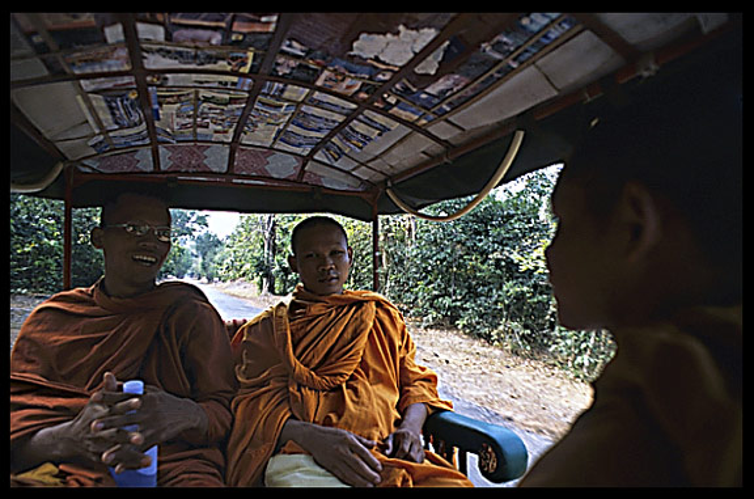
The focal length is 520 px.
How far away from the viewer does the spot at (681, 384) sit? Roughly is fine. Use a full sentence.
The camera is separated from the spot at (681, 384) by 24 inches.
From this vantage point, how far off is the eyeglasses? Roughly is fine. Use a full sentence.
From the viewpoint of this photo, the eyeglasses is 43 inches away.
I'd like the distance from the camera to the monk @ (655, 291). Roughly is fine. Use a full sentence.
The estimated depth of the monk @ (655, 291) from the camera is 26 inches.
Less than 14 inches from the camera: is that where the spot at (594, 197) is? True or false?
false
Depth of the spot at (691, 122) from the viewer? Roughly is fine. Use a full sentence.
Relative to the camera, the spot at (691, 122) sits at a depth of 26 inches.
